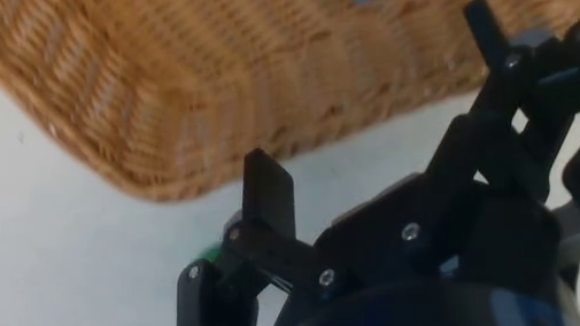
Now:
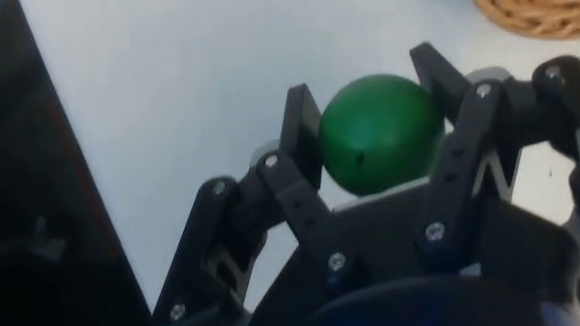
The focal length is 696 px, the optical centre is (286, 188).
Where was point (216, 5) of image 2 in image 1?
[14, 215]
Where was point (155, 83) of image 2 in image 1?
[12, 276]
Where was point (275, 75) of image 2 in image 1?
[85, 247]
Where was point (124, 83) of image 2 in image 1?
out of view
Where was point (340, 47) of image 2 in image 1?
[114, 216]
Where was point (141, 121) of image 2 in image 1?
[20, 303]
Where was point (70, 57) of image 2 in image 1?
out of view
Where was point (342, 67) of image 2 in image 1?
[126, 228]
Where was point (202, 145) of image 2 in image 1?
[71, 307]
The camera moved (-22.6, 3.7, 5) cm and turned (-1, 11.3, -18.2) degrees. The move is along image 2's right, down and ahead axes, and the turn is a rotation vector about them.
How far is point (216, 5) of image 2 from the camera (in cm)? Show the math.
In image 1: (14, 215)
Lens distortion: small
Corrected for the turn = (14, 215) rotated by (1, -11.3, 18.2) degrees = (-150, 87)
Shift in x = -150 - 216 = -366 px
Pixels from centre = -150 - 286 = -436 px
Depth = (focal length * move right - pixels from centre * move ahead) / shift = (696 * (-22.6) - (-436) * 5) / (-366) = (-15729.6 - (-2180)) / (-366) = -13549.6 / (-366) = 37.0 cm
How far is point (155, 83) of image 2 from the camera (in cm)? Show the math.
In image 1: (12, 276)
Lens distortion: small
Corrected for the turn = (12, 276) rotated by (1, -11.3, 18.2) degrees = (-174, 150)
Shift in x = -174 - 155 = -329 px
Pixels from centre = -174 - 286 = -460 px
Depth = (focal length * move right - pixels from centre * move ahead) / shift = (696 * (-22.6) - (-460) * 5) / (-329) = (-15729.6 - (-2300)) / (-329) = -13429.6 / (-329) = 40.8 cm
